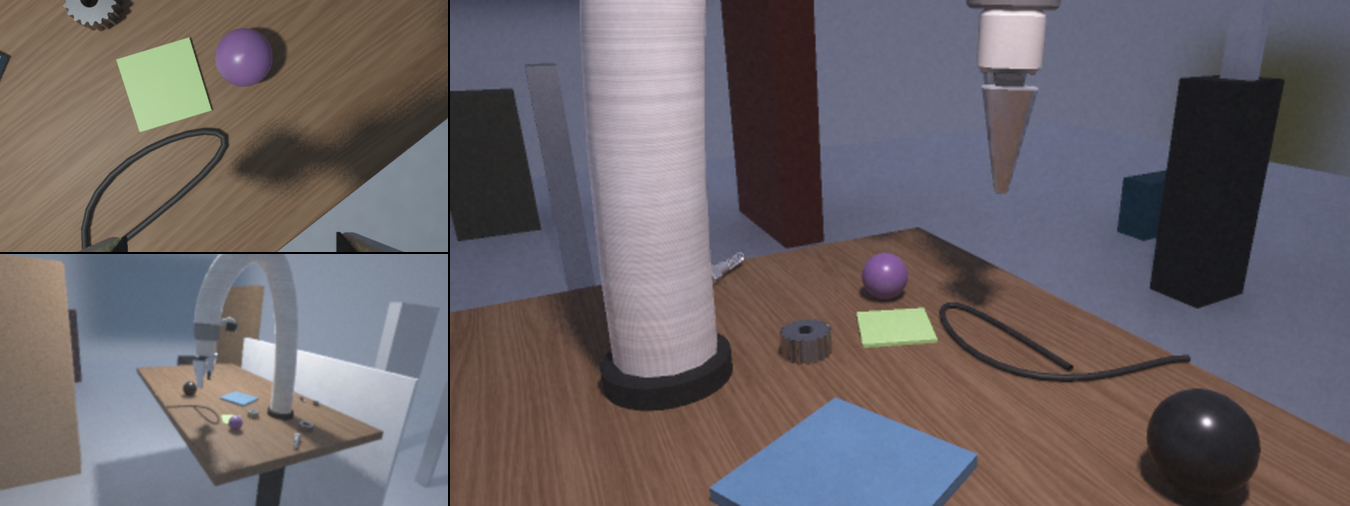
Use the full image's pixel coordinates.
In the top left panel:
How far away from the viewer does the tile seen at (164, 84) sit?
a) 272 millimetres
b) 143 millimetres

a

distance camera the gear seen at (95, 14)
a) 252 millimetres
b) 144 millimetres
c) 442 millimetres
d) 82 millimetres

a

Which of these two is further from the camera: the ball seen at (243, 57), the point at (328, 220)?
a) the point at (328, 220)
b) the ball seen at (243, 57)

a

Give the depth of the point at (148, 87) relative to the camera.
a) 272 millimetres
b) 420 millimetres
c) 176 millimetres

a

